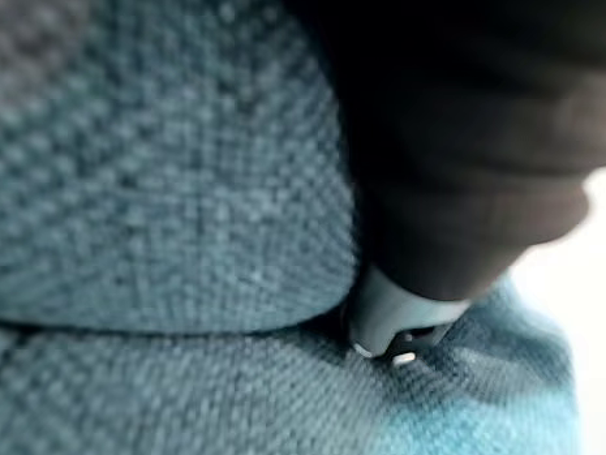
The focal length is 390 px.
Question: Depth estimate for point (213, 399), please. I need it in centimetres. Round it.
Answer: 7

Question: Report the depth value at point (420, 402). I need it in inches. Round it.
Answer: 3

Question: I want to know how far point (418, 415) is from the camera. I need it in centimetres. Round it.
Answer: 8

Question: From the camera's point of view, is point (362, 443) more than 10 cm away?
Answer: No.

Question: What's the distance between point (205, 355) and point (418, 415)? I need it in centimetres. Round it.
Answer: 5

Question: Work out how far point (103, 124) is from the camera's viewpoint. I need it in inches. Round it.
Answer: 2

